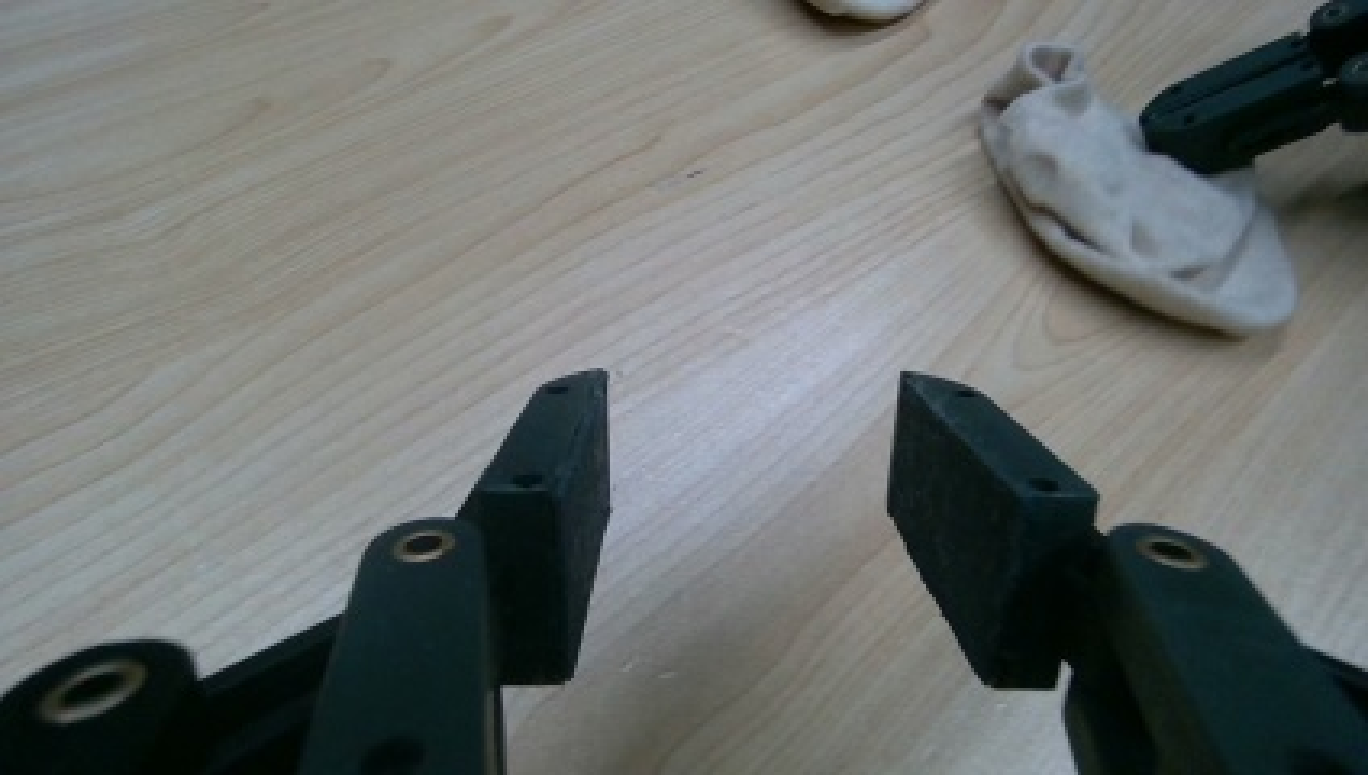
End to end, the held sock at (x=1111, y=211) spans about 0.111 m.
